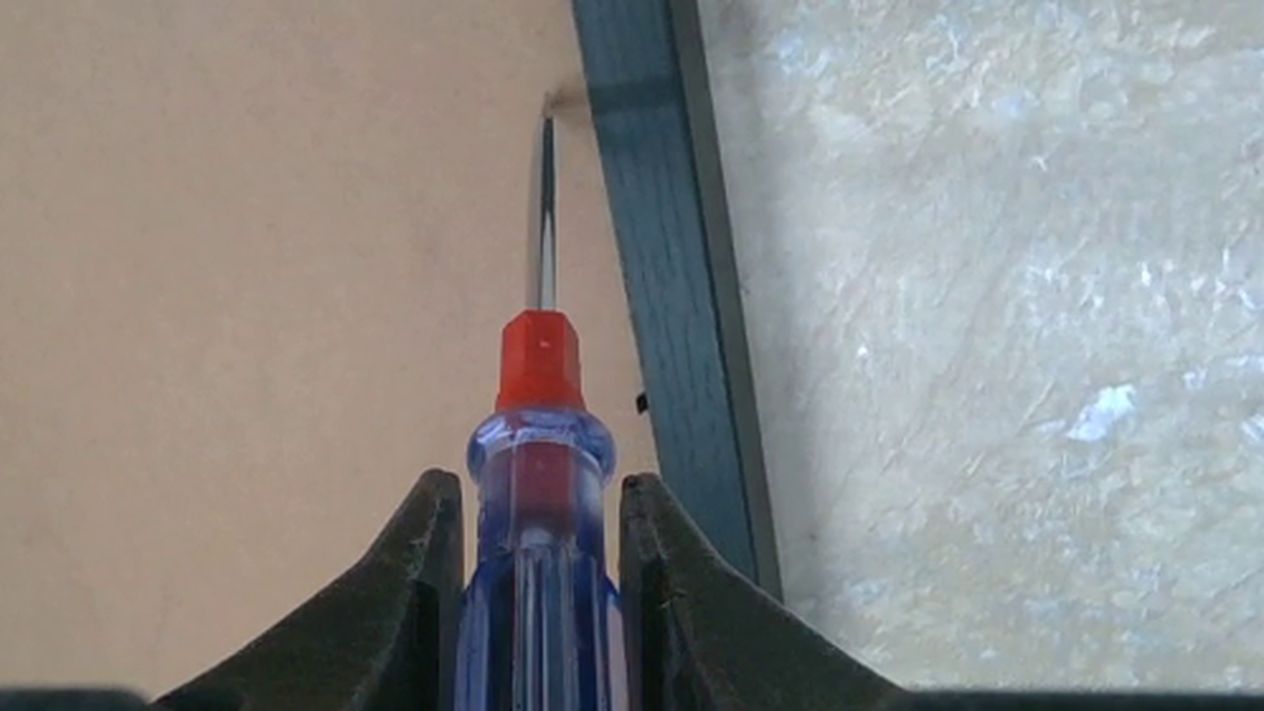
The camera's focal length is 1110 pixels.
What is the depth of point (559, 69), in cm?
21.5
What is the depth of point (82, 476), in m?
0.30
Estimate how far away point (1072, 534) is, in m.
0.24
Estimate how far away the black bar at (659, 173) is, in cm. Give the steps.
True size ≈ 2.3 cm
Edge pixels: (607, 182), (720, 164)
Size in pixels = √((720 - 607)² + (182 - 164)²) = 114 px
Depth = focal length × true size / size in pixels = 1110 × 2.3 / 114 = 22.4 cm
